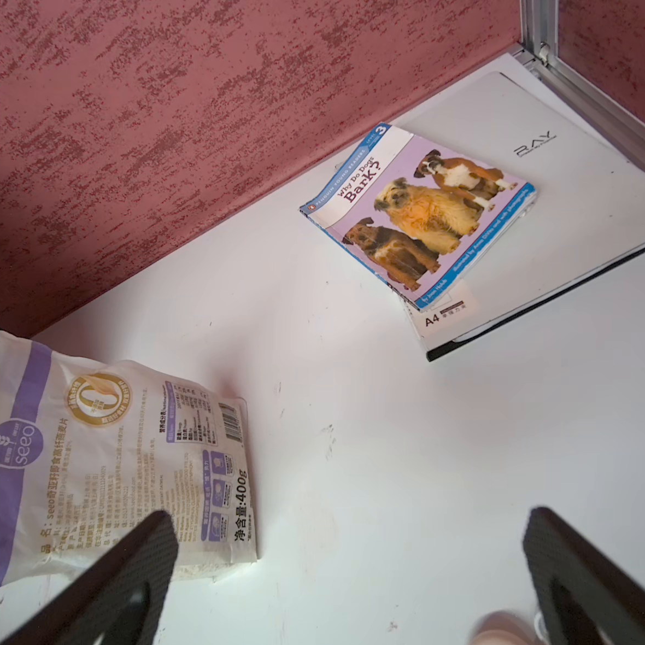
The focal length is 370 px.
I need the dog book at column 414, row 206 at the white pouch. Do I move it left or right in the picture?
left

to bring the white pouch to the dog book, closer to camera or farther from camera?
farther

Based on this camera view, which vertical direction (up or down) moves the gripper toward the dog book?
up

